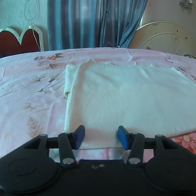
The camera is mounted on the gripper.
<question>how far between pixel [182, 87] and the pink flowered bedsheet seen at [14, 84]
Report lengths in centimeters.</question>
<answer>50.4 cm</answer>
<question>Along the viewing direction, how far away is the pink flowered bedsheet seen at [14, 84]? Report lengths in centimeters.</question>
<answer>26.4 cm</answer>
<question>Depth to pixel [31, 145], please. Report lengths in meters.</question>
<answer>0.075 m</answer>
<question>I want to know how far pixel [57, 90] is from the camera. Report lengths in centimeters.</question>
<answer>24.2 cm</answer>
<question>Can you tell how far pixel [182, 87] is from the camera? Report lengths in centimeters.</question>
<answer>26.8 cm</answer>
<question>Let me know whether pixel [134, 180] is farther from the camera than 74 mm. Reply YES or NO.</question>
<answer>NO</answer>
